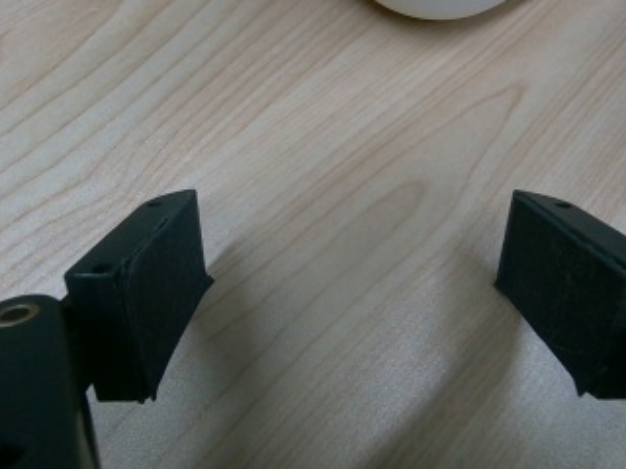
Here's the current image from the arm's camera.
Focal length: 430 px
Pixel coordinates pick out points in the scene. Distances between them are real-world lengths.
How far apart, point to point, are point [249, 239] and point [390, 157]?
approximately 4.7 cm
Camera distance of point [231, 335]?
approximately 10.4 cm
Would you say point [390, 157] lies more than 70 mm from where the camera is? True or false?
true
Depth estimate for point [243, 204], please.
approximately 11.8 cm
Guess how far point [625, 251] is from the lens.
approximately 7.0 cm
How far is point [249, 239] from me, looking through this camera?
approximately 11.4 cm
